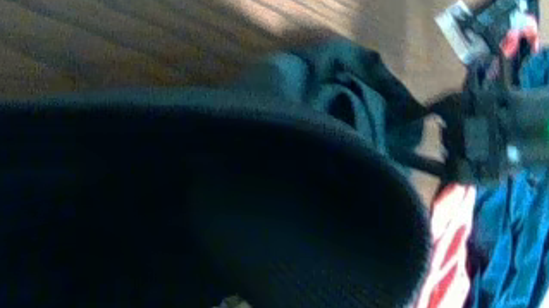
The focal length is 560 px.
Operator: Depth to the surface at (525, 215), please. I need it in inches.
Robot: roughly 30.9 in
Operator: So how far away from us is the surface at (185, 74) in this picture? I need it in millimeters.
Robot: roughly 296 mm
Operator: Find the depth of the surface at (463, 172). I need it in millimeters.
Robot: roughly 371 mm
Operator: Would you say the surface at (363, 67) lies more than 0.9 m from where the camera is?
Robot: no
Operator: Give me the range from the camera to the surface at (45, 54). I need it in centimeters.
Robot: roughly 23.0 cm
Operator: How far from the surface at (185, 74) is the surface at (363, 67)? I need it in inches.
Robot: roughly 6.1 in
